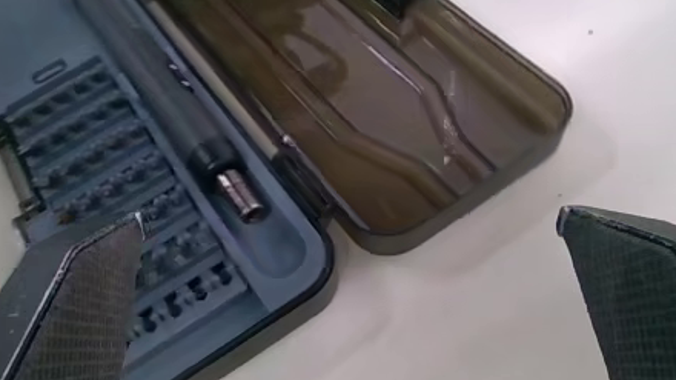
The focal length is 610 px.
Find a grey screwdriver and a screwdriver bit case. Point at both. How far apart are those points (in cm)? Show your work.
Grey screwdriver: at (205, 148), depth ~ 19.1 cm
Screwdriver bit case: at (400, 120), depth ~ 19.9 cm
Offset in the image plane ~ 6.4 cm
Depth offset = 19.9 - 19.1 = 0.8 cm
Total distance = sqrt(offset in the image plane**2 + depth offset**2) = sqrt(6.4**2 + 0.8**2) = 6.4 cm
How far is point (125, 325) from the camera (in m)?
0.09
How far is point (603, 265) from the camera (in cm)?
9.0
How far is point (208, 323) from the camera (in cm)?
16.6
